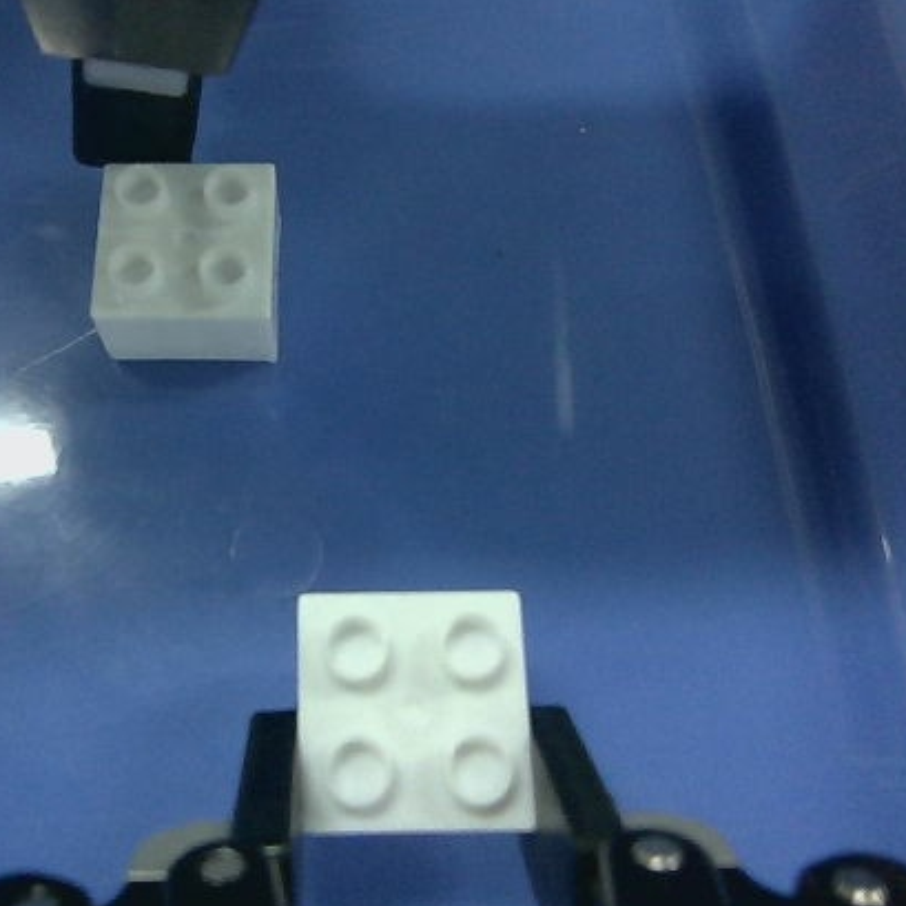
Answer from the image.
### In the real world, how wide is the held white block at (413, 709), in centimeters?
3.1 centimeters.

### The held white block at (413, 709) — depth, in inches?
5.5 inches.

